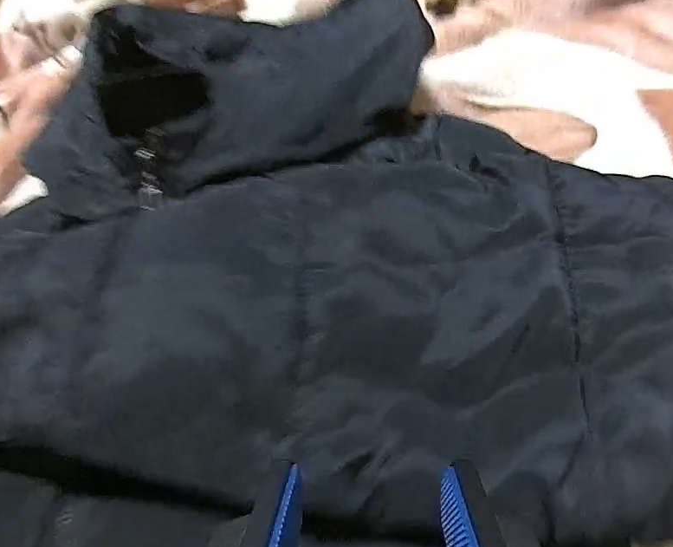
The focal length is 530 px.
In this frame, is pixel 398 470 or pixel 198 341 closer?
pixel 398 470

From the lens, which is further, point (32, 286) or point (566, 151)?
point (566, 151)

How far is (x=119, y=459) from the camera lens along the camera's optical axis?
6.97 inches

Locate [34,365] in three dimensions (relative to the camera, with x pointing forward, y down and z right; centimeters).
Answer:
(21.4, 3.8, -14.0)

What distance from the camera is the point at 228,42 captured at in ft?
1.341

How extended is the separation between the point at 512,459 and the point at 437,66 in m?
0.304

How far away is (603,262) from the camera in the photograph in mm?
191

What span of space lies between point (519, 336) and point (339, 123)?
155 millimetres

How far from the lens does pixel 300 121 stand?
0.275 metres

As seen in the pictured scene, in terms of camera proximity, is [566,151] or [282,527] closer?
[282,527]

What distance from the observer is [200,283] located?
8.16 inches

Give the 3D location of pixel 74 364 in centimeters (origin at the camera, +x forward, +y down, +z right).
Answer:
(20.3, 3.5, -11.1)

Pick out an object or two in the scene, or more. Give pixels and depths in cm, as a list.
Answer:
- dark navy puffer jacket (330, 299): 19.2 cm

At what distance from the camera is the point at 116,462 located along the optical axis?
0.177m

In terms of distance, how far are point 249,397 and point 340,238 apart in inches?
2.90

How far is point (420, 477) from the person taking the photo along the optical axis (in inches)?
6.02

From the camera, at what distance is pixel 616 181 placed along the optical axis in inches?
8.75

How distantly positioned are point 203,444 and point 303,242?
8.8 cm
